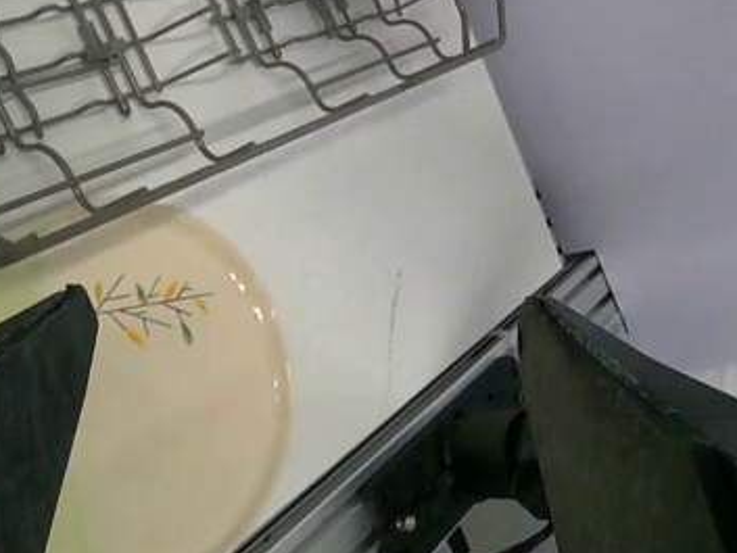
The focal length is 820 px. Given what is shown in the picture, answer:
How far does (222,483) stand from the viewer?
478 mm

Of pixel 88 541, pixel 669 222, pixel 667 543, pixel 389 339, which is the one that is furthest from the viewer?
pixel 669 222

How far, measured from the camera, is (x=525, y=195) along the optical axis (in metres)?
0.759

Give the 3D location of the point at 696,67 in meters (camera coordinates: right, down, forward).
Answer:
(0.277, -0.177, 0.688)

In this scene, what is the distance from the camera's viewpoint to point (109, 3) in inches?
18.57

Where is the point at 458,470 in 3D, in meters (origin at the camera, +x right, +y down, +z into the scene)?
(0.063, 0.137, 0.596)

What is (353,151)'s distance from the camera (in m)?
0.607

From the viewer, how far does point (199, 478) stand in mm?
467

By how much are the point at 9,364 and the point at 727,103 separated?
691 mm

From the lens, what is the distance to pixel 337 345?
0.566 m

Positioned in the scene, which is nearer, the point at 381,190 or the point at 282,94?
the point at 282,94

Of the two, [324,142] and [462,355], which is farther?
[462,355]

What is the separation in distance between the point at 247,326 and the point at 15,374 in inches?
15.45

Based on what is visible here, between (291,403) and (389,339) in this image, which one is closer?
(291,403)

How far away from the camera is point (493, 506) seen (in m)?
0.632

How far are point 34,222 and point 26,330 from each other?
0.330 m

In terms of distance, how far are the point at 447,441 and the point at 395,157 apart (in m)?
0.217

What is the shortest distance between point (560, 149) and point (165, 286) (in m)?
0.466

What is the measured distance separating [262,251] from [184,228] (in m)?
0.064

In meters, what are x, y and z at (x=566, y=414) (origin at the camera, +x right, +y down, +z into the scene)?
(0.029, 0.020, 0.124)

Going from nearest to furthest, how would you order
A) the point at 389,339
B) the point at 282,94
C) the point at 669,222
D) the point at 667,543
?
1. the point at 667,543
2. the point at 282,94
3. the point at 389,339
4. the point at 669,222

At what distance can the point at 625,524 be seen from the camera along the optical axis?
3.94 inches

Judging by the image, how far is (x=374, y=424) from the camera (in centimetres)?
58.1
